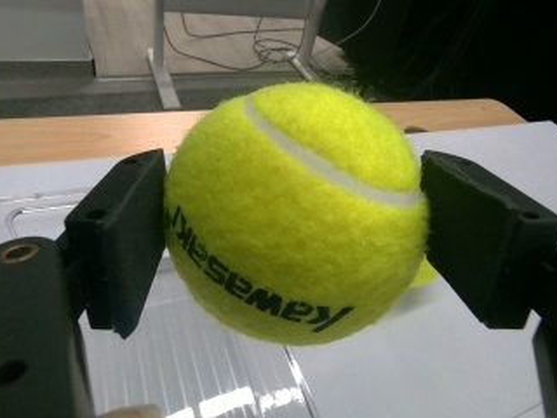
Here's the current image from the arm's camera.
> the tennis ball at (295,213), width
6.7 cm.
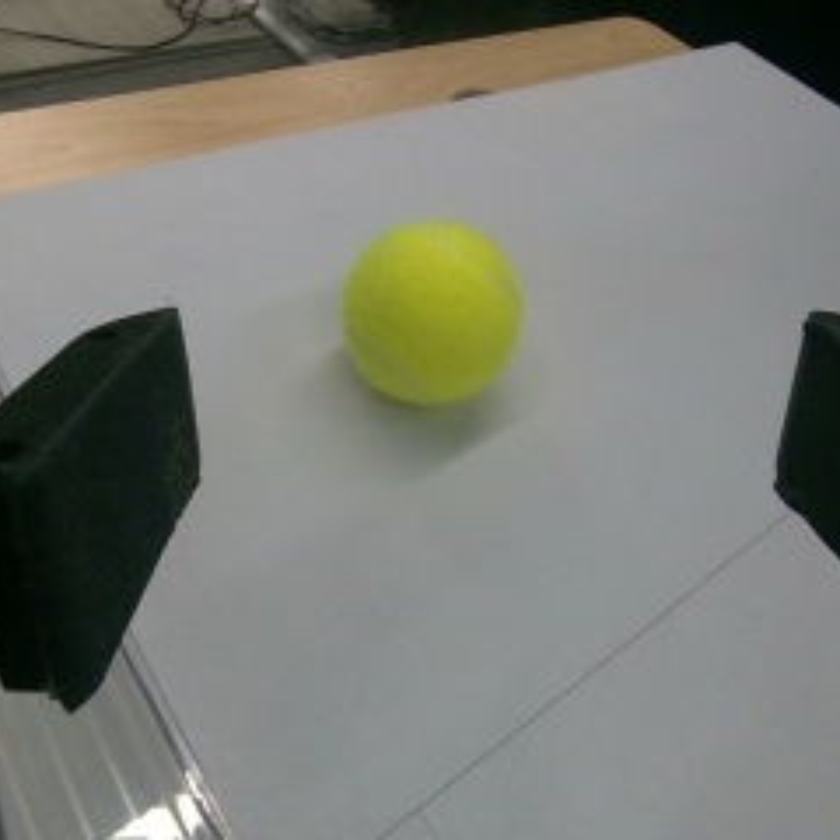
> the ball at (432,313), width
6.1 cm.
